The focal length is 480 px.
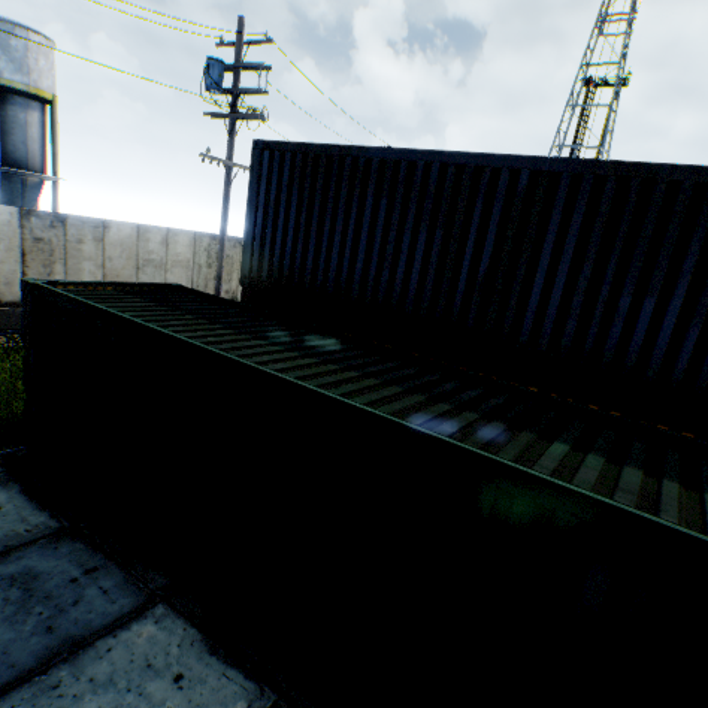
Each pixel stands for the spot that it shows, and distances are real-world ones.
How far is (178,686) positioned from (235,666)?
0.56m

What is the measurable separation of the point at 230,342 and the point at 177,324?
37.6 inches

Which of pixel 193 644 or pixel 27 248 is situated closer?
pixel 193 644

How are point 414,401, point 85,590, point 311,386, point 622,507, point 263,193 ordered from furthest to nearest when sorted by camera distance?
point 263,193
point 85,590
point 414,401
point 311,386
point 622,507

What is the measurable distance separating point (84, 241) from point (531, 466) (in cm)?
1694

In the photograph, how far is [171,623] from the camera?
5243mm

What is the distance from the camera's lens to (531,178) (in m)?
7.16

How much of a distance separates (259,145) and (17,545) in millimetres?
8103

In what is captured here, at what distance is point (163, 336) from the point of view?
5630 mm

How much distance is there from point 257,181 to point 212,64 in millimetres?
6370

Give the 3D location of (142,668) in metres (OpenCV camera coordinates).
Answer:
(-2.10, 3.13, 4.67)

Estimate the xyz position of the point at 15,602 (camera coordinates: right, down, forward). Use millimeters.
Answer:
(-3702, 2736, 5238)

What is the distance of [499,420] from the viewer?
475 centimetres

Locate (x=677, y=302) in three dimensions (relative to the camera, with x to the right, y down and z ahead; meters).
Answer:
(4.29, -0.67, 6.23)

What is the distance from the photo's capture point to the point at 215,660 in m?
4.86

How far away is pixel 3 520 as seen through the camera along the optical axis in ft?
21.4

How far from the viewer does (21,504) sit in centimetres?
692

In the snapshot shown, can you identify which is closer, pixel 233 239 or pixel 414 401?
pixel 414 401

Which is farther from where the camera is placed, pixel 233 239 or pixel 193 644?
pixel 233 239

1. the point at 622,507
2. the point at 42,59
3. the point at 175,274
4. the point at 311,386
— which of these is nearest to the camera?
the point at 622,507

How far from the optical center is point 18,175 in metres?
30.0

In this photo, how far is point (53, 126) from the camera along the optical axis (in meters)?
30.8

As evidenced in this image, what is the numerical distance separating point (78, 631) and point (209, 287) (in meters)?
17.3
